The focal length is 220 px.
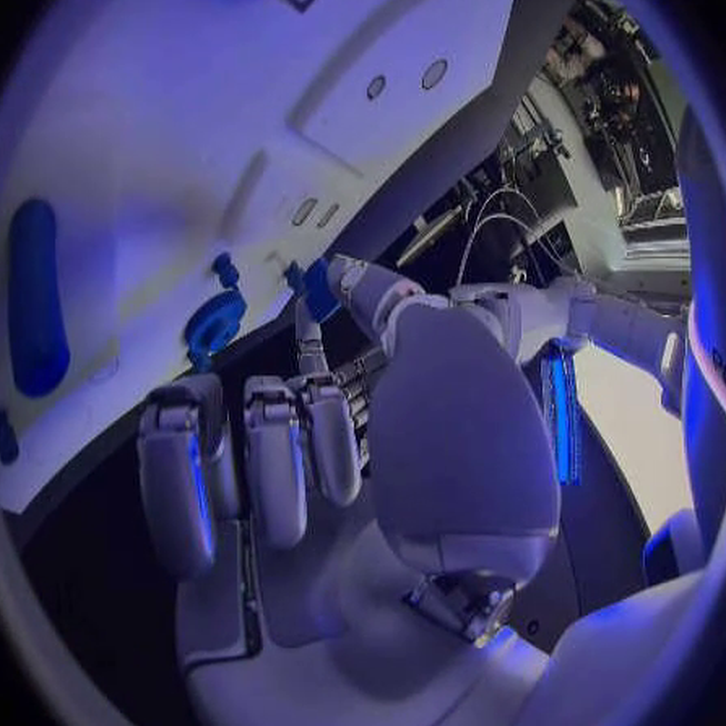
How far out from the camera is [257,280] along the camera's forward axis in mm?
197

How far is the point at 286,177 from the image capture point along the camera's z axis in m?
0.106

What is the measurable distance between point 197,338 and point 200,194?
0.115 metres

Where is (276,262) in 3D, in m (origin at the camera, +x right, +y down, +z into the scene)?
(-0.084, -0.079, 0.197)

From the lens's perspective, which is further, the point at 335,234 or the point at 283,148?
the point at 335,234

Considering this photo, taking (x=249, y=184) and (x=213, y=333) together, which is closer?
(x=249, y=184)

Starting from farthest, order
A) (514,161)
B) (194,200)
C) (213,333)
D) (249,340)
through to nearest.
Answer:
(514,161), (249,340), (213,333), (194,200)

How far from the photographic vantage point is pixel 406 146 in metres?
0.164

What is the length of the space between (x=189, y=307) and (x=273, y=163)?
4.22 inches

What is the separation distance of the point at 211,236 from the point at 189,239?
16mm

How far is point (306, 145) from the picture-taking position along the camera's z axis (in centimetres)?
9.6

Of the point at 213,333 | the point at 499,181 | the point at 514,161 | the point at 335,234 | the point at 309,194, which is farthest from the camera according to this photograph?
the point at 514,161

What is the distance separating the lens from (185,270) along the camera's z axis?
0.339 ft

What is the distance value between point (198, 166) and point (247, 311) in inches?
7.44

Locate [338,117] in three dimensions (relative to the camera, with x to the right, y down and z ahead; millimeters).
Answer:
(-12, -103, 87)

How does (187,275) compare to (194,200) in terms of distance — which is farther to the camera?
(187,275)

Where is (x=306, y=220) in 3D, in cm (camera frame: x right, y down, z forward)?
(-4.6, -9.3, 16.0)

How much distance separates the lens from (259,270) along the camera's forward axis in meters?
0.184

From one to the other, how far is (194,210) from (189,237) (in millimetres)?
16

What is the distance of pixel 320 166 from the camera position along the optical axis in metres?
0.119

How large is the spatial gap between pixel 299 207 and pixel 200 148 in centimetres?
8.8

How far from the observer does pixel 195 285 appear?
0.122 meters

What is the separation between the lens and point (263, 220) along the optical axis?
12.3cm
